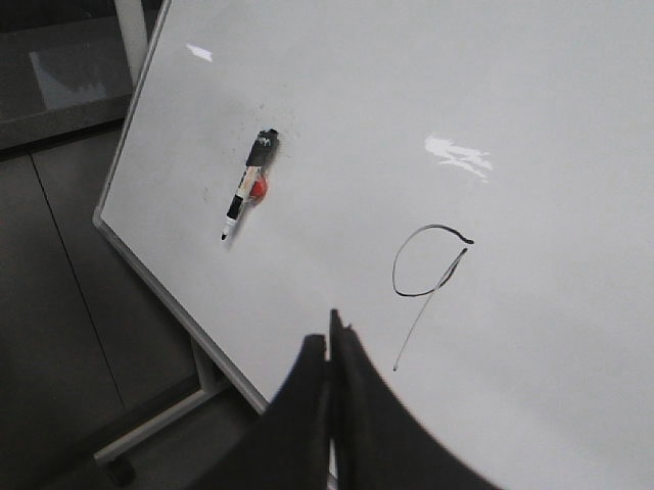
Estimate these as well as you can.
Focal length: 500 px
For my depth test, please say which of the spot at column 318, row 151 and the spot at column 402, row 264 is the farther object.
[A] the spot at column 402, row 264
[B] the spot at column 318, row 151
B
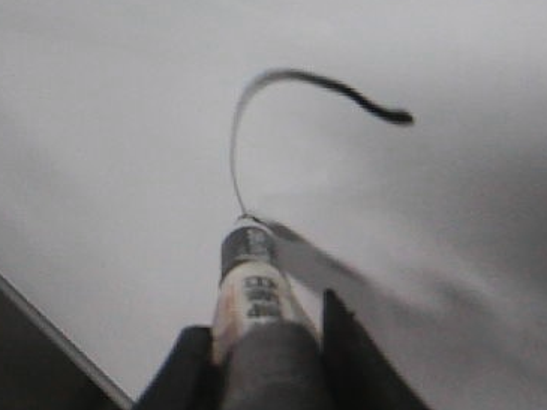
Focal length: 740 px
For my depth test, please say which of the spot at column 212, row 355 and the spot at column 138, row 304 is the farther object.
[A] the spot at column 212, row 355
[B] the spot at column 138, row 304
B
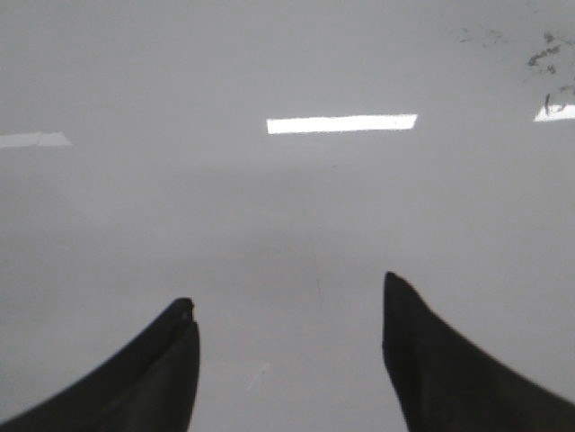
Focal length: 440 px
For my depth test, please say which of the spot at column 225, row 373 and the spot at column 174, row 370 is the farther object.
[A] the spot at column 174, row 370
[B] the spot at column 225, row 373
B
